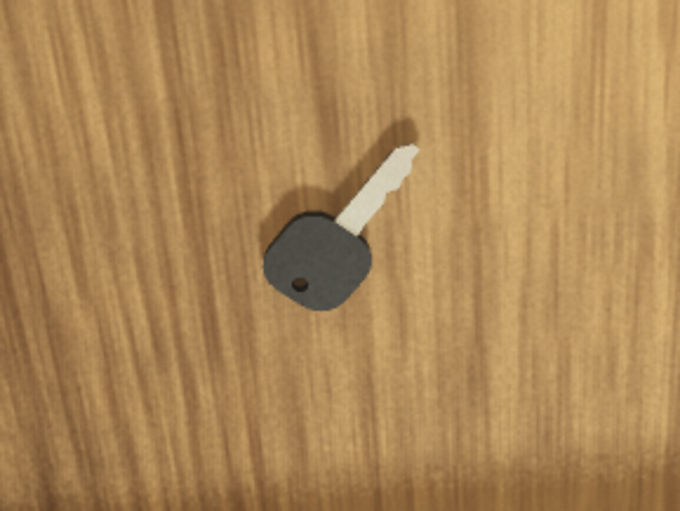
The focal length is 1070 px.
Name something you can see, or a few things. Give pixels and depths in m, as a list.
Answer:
- key [332, 241]: 0.243 m

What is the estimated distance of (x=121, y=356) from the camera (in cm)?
26.2

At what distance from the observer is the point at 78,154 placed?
0.772 feet

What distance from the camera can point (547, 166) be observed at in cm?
23.8

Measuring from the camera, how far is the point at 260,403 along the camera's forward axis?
0.269m

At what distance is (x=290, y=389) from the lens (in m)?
0.267

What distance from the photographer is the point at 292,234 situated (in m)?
0.242

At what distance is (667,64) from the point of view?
8.93 inches

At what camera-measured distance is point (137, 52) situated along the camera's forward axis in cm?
22.4
